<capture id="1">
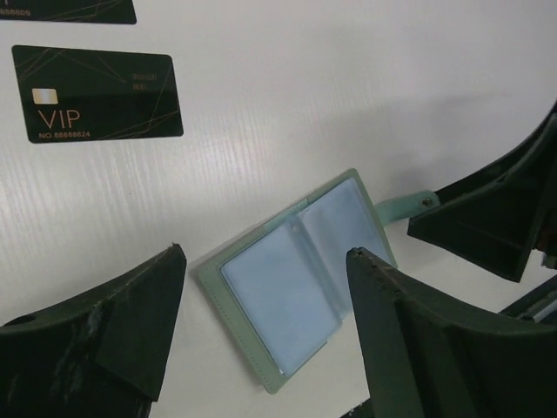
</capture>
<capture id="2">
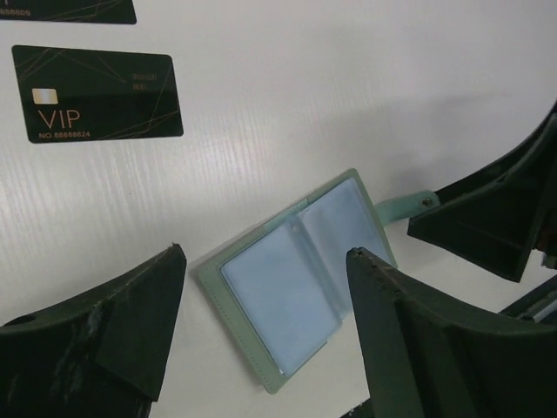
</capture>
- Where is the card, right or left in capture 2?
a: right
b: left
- b: left
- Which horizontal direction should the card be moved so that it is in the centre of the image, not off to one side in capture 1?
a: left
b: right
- b: right
